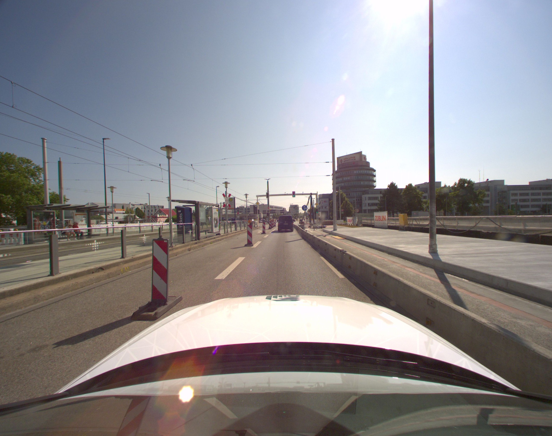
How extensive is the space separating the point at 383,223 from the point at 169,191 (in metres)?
20.8

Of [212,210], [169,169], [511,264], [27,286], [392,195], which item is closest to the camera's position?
[27,286]

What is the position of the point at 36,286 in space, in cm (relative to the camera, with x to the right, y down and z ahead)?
(-485, 137, 412)

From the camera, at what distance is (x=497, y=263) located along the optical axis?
5.48 m

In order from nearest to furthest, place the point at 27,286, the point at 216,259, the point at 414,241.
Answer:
the point at 27,286
the point at 216,259
the point at 414,241

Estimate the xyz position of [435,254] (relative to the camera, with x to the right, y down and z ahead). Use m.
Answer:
(5.22, 1.26, 6.91)

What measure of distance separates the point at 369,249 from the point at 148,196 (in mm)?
55425

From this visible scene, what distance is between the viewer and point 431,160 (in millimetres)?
7354

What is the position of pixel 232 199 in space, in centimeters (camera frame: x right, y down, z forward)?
(-523, -184, 2255)

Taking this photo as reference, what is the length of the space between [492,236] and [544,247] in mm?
3768

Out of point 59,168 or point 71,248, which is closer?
point 71,248

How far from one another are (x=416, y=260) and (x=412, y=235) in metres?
7.12

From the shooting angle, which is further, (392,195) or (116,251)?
(392,195)

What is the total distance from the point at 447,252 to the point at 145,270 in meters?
10.1

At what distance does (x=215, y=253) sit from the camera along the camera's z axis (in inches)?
358

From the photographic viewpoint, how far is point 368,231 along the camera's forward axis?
17.6 metres

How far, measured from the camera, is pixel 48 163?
66.1 feet

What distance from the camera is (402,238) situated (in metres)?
11.8

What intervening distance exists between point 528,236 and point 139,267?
15.6 m

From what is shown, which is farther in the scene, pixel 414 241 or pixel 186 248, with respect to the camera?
pixel 414 241

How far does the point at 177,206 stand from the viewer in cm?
1144

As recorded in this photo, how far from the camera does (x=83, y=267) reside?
17.7 feet

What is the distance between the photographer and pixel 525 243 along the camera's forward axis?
8.42 metres
